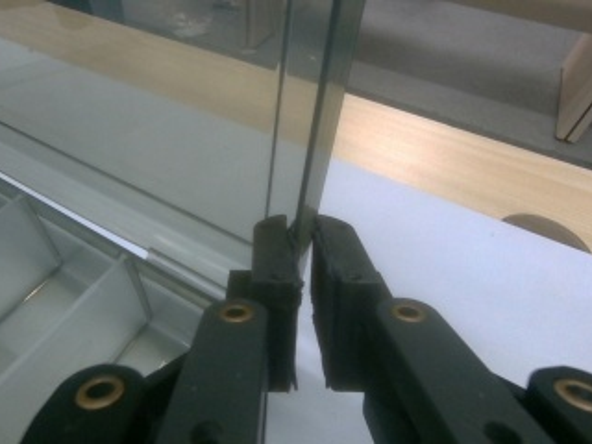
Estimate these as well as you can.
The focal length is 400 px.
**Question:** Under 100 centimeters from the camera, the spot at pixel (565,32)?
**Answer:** No

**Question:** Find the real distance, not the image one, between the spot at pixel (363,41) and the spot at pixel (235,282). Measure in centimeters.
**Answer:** 191 centimeters

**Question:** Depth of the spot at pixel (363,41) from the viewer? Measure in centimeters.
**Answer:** 179 centimeters

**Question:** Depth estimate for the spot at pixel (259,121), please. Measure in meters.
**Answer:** 0.10 meters

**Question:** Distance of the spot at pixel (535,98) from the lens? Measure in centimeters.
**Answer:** 160 centimeters

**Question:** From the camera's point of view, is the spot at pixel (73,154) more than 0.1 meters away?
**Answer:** Yes

